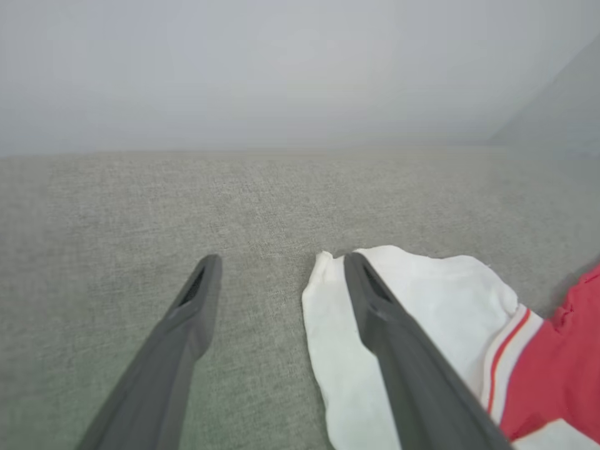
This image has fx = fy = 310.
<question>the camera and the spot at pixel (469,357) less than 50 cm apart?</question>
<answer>Yep</answer>
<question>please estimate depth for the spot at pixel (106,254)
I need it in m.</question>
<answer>Around 0.186 m</answer>
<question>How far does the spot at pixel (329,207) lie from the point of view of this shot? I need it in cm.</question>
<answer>Around 25.7 cm</answer>
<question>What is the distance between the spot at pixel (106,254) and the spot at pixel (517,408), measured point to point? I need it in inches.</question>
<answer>Around 10.6 in</answer>
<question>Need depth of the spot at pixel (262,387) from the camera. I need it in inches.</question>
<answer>Around 6.4 in</answer>
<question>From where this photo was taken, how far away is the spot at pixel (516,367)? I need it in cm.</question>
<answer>Around 20.9 cm</answer>
